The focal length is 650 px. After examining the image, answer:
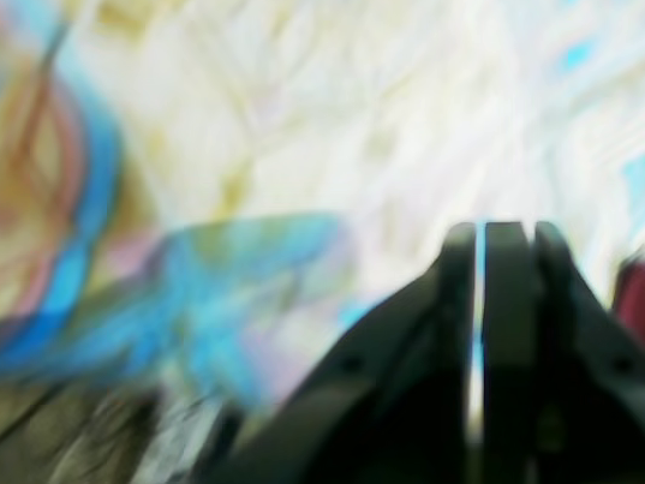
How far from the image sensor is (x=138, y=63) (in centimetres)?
12.6

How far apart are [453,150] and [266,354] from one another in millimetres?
64

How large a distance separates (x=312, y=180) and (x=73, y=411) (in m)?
0.062

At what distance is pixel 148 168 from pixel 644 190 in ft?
0.472

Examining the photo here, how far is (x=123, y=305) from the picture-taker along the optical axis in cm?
13.2

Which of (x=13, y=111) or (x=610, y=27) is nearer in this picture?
(x=13, y=111)

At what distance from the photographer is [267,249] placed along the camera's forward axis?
14.1cm

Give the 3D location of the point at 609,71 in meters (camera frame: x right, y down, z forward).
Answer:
(0.080, -0.049, 0.175)

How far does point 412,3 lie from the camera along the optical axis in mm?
145

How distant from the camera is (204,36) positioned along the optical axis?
129mm

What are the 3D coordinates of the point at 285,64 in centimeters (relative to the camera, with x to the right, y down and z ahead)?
(-0.6, -3.4, 13.6)

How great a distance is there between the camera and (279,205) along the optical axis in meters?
0.141

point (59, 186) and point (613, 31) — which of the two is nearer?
point (59, 186)

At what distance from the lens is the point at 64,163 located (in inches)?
4.88

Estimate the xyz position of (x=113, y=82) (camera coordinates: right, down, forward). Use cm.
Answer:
(-3.3, -2.6, 12.5)

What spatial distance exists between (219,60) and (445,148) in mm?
53

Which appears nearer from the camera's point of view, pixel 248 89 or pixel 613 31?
pixel 248 89

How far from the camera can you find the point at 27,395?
12.8 centimetres

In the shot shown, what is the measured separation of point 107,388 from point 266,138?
55 mm

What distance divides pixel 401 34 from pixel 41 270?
0.271ft

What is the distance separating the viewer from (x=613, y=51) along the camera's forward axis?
0.574 ft
